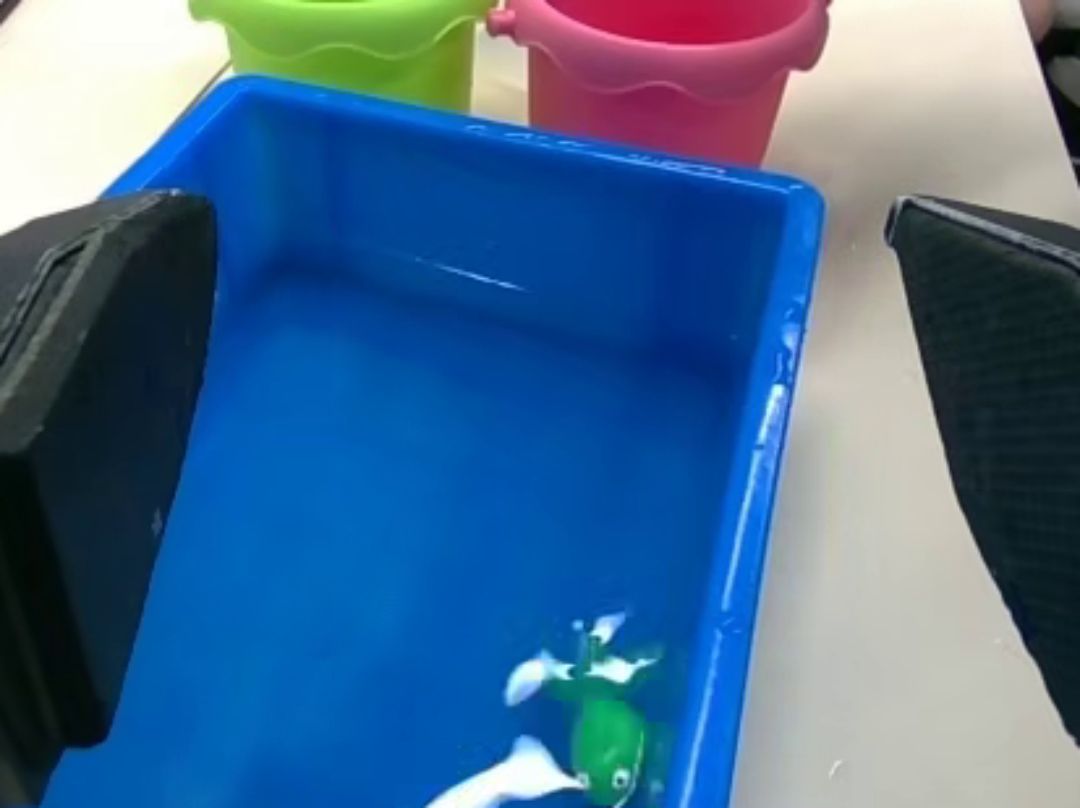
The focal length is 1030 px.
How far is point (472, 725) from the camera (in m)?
0.23
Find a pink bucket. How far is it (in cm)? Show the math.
Position in the image: (665, 53)
Edges: (504, 7), (813, 63)
Size in the image = √((813 - 504)² + (63 - 7)²) = 314 px
Physical size ≈ 10.6 cm
Depth = focal length · physical size / size in the image = 1030 · 10.6 / 314 = 34.8 cm
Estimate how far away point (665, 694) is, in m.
0.24
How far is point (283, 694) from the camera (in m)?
0.24
